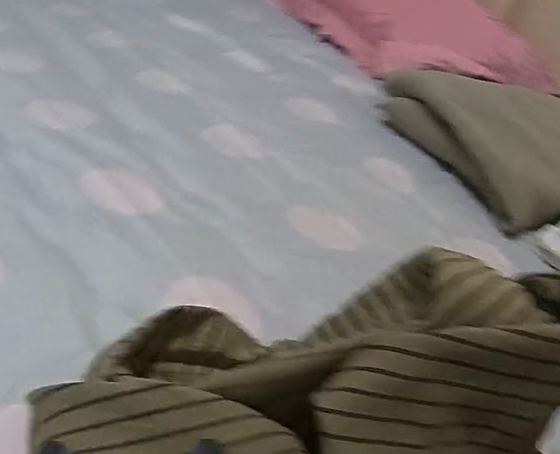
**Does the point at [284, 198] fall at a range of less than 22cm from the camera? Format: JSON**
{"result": false}

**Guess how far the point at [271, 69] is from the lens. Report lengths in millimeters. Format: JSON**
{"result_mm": 813}

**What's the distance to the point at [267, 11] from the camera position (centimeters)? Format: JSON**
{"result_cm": 107.0}

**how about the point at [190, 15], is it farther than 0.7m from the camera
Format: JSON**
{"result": true}

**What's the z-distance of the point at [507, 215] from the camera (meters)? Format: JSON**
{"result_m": 0.640}

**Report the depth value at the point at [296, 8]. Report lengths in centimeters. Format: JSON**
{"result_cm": 109.4}

